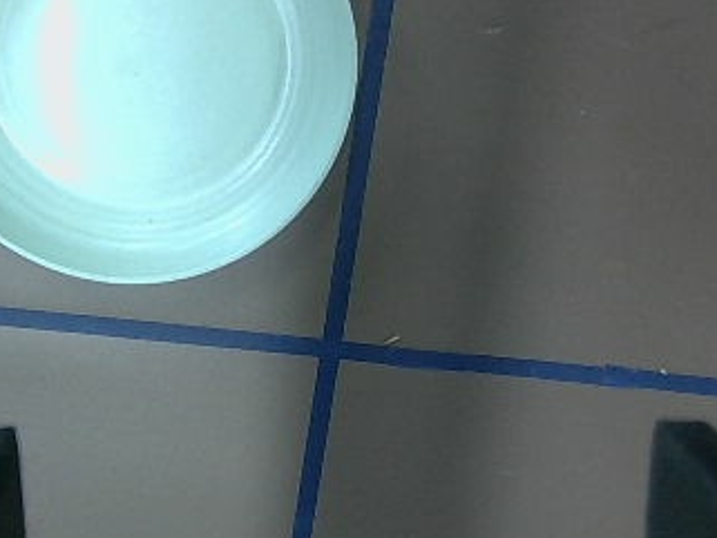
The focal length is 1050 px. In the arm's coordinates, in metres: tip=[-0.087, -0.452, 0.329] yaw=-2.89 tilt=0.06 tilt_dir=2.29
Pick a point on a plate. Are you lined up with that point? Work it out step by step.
Plate: at (123, 50)
Where the gripper would land: (279, 92)
Error right in the image: about -0.068 m
Error up in the image: about 0.021 m
Image right, in the arm's axes = (cos(yaw), sin(yaw)) = (cos(-2.89), sin(-2.89)) = (-0.969, -0.249)
Image up, in the arm's axes = (-sin(yaw), cos(yaw)) = (0.249, -0.969)
Move = error right * image right + error up * image up = -0.068 * (-0.969, -0.249) + 0.021 * (0.249, -0.969) = (0.071, -0.003) m
Target = tip + move = (-0.087, -0.452) + (0.071, -0.003) = (-0.016, -0.455) m
Length of the move = sqrt(0.071^2 + (-0.003)^2) = 0.071 m
Lined up (within 0.02 m)? 0.071 >= 0.02, so no
